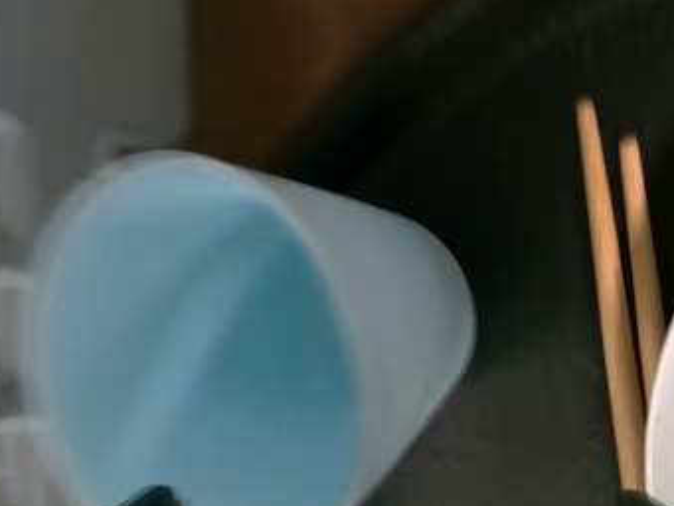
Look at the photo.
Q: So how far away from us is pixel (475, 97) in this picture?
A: 6.8 in.
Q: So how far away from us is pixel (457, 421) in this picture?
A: 7.1 in.
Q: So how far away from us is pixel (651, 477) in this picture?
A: 5.4 in.
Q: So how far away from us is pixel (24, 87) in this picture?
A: 7.1 in.
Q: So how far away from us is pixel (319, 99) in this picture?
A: 7.8 in.
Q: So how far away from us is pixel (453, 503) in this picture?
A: 7.2 in.
